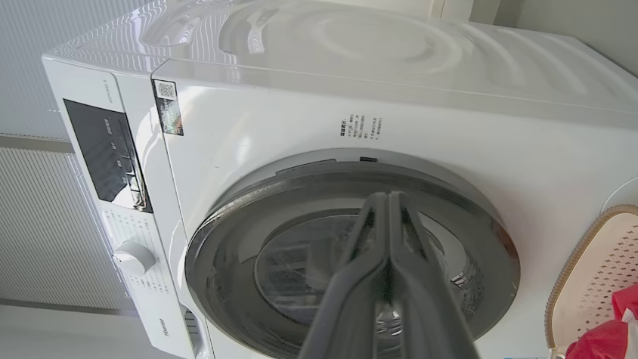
### distance from camera to pixel <0, 230> (centimetres)? No need to be exact. Leave out the unit.
177

### What is the depth value of pixel <152, 78> (centimetres)? No need to be exact. Leave out the unit.
40

### Judge whether pixel <129, 350> lies more than 400 centimetres away from the camera. Return a boolean.
false

### What depth does the camera see pixel <413, 141> at (centimetres)? No need to be exact. Leave out the unit.
40

### distance from camera to pixel <392, 174> (centimetres)? No need to be exact. Leave out the unit.
38

### Quick sanity check: pixel <597, 261> more than 30 centimetres out from the camera? Return a boolean.
true

